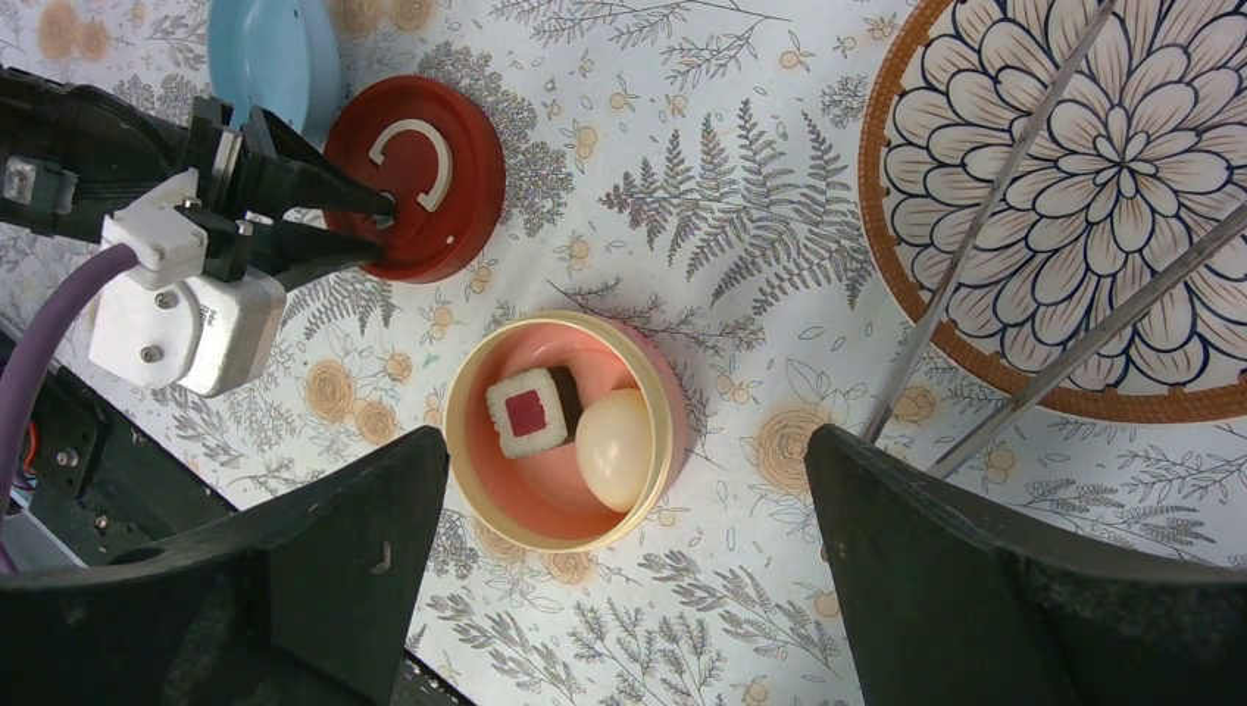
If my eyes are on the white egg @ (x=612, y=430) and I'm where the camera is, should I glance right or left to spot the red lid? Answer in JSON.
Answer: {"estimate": "left"}
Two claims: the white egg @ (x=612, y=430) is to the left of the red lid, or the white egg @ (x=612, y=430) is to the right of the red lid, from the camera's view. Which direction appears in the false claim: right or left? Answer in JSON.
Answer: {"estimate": "left"}
